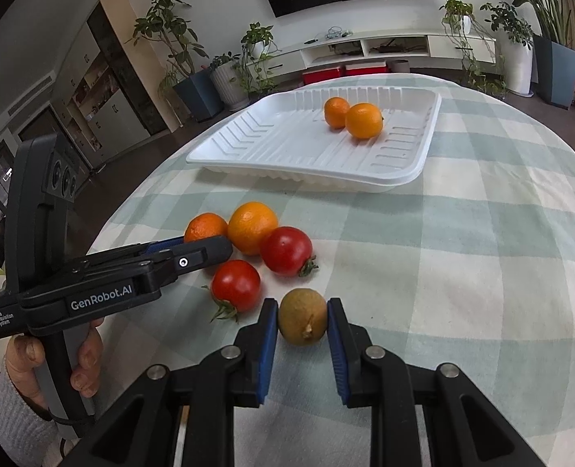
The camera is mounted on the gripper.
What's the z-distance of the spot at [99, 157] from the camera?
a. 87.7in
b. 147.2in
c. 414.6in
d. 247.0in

b

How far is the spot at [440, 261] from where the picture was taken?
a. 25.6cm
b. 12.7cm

b

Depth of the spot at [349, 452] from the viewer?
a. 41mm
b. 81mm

b

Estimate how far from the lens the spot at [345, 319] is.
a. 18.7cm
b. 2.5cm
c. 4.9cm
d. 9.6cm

d

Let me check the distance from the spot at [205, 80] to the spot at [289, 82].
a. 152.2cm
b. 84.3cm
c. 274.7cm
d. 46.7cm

b

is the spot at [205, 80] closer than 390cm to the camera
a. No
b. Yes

b

